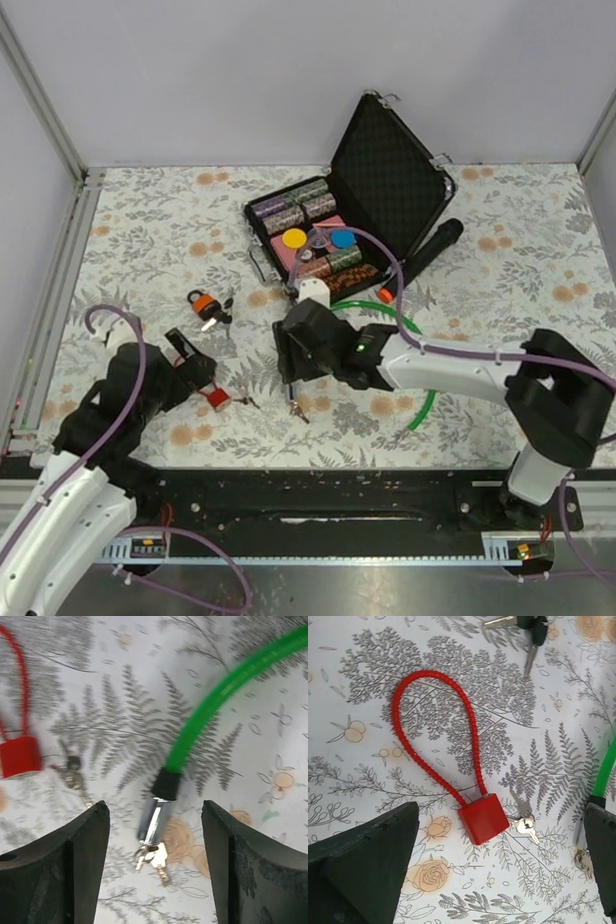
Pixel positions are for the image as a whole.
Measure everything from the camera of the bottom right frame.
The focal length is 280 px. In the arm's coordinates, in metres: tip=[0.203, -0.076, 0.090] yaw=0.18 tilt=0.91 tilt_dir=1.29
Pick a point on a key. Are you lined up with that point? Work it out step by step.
Key: at (525, 824)
Going straight down, the gripper lands at: (451, 789)
Gap right in the image ≈ 0.073 m
Gap up in the image ≈ -0.039 m
Image right, in the arm's axes = (cos(yaw), sin(yaw)) = (cos(0.18), sin(0.18)) = (0.984, 0.179)
Image up, in the arm's axes = (-sin(yaw), cos(yaw)) = (-0.179, 0.984)
Move = gap right · image right + gap up · image up = 0.073 · (0.984, 0.179) + (-0.039) · (-0.179, 0.984) = (0.079, -0.025) m
New position = tip + move = (0.203, -0.076) + (0.079, -0.025) = (0.282, -0.101) m
Length of the move = √(0.079² + (-0.025)²) = 0.083 m
Lined up (within 0.02 m)? 0.083 ≥ 0.02, so no
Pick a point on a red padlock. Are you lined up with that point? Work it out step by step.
Red padlock: at (484, 819)
Going straight down, the gripper lands at: (451, 789)
Gap right in the image ≈ 0.022 m
Gap up in the image ≈ -0.023 m
Image right, in the arm's axes = (cos(yaw), sin(yaw)) = (cos(0.18), sin(0.18)) = (0.984, 0.179)
Image up, in the arm's axes = (-sin(yaw), cos(yaw)) = (-0.179, 0.984)
Move = gap right · image right + gap up · image up = 0.022 · (0.984, 0.179) + (-0.023) · (-0.179, 0.984) = (0.026, -0.019) m
New position = tip + move = (0.203, -0.076) + (0.026, -0.019) = (0.229, -0.095) m
Length of the move = √(0.026² + (-0.019)²) = 0.032 m
Lined up (within 0.02 m)? 0.032 ≥ 0.02, so no
